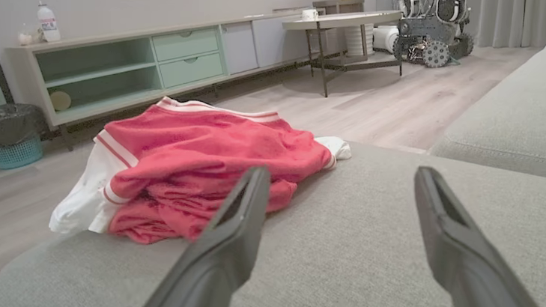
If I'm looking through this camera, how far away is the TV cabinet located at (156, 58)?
213.3 centimetres
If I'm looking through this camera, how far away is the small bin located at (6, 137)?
173.1 centimetres
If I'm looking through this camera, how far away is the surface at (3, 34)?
192.8 centimetres
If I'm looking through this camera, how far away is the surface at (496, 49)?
303.8 centimetres
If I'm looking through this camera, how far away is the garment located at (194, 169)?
38.0 centimetres
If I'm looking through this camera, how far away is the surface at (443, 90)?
205.0 centimetres
